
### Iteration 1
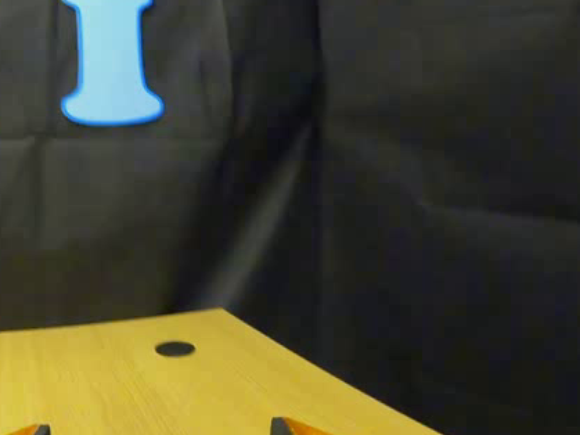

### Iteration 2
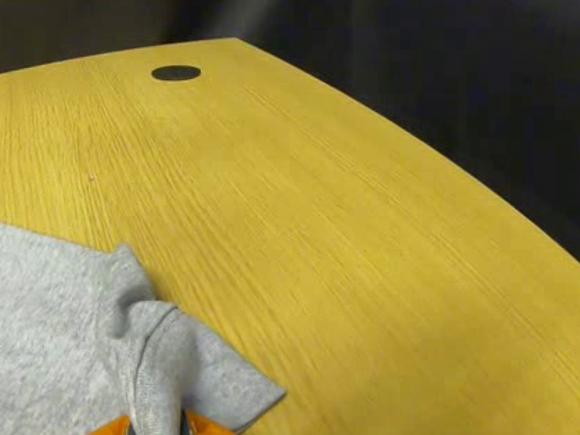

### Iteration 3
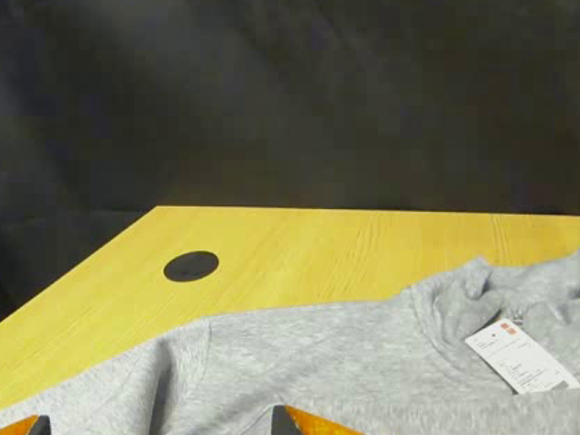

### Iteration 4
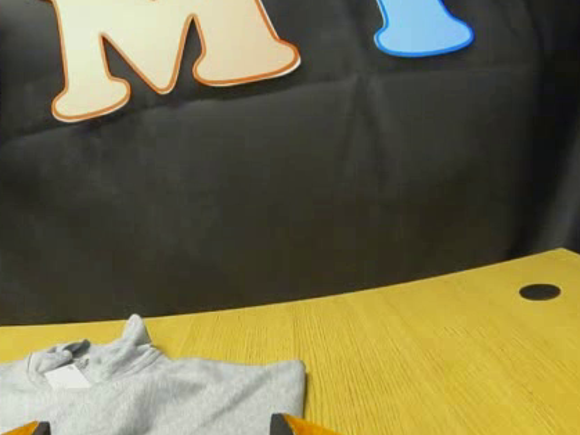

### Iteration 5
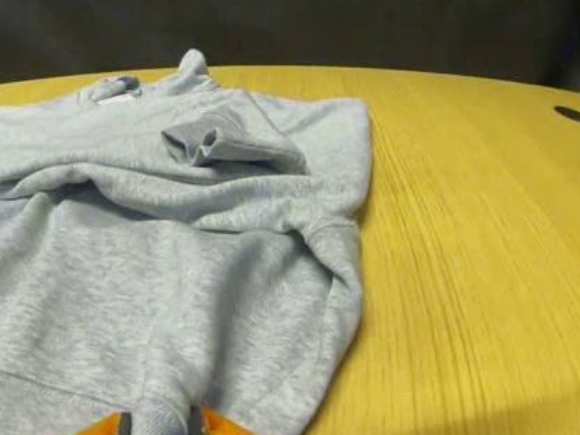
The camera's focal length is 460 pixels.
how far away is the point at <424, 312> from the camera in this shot Approximately 208 mm
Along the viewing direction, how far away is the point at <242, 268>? Approximately 209 mm
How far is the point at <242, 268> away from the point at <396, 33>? Approximately 572 mm
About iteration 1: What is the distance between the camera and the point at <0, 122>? Approximately 560 mm
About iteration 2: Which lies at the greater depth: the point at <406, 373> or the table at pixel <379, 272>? The table at pixel <379, 272>
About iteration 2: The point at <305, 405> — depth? Approximately 177 mm
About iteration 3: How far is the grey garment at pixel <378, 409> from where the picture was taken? Approximately 219 mm
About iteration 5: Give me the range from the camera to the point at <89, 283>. Approximately 202 mm
